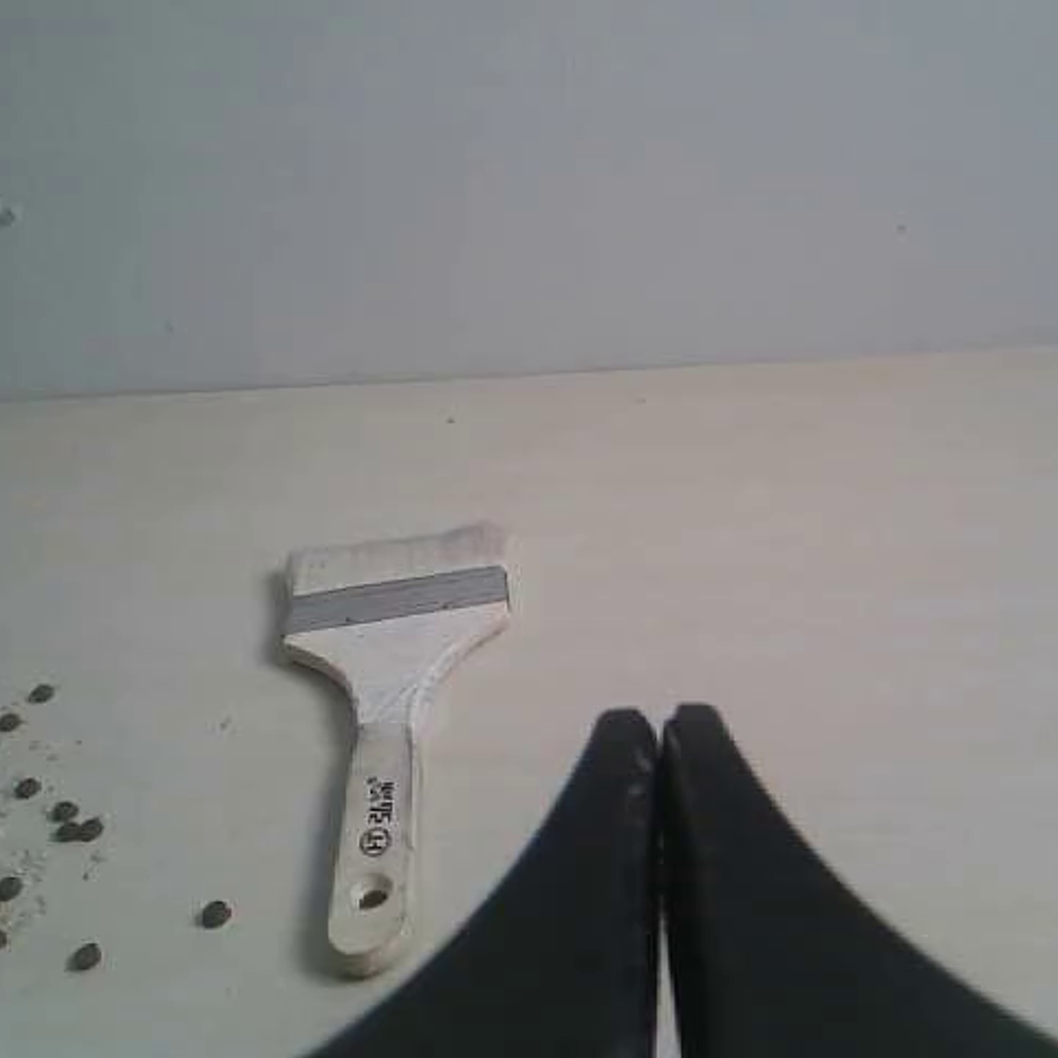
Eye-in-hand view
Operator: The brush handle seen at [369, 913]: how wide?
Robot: The brush handle seen at [369, 913]: about 2 cm.
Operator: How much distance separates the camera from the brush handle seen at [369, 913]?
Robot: 33 cm or so.
